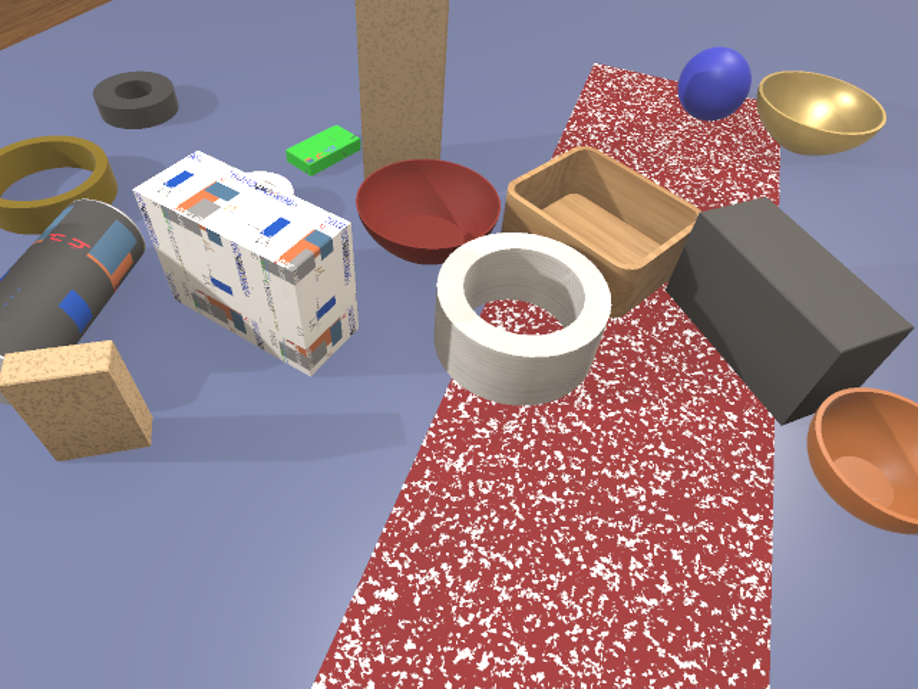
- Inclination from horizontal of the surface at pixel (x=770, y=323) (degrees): 90
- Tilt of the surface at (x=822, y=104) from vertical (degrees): 38
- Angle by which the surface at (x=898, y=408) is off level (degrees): 82
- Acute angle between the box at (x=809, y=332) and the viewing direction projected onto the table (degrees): 28
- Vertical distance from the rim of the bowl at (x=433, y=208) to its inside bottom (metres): 0.04
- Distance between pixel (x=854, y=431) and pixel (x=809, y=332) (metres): 0.08
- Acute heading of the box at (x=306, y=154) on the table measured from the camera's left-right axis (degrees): 50
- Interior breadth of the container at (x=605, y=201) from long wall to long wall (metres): 0.09
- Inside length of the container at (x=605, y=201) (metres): 0.11
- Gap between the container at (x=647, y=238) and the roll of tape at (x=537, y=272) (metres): 0.01
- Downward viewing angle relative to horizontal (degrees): 49
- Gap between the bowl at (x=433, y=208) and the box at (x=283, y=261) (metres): 0.05
